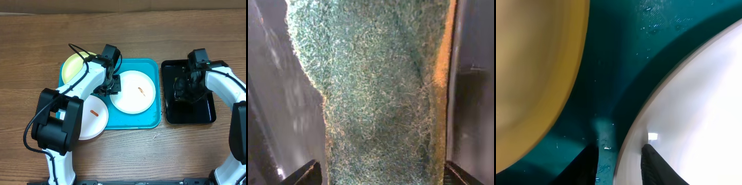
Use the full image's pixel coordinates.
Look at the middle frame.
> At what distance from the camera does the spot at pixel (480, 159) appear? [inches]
It's about 3.7in away.
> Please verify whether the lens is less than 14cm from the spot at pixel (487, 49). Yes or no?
Yes
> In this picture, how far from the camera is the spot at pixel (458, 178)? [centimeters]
I'd estimate 7.2cm.
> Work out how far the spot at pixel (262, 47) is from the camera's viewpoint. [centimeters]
It's about 9.5cm away.
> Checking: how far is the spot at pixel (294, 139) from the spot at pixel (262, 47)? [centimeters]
I get 5.1cm.
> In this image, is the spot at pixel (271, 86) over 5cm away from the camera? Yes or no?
Yes
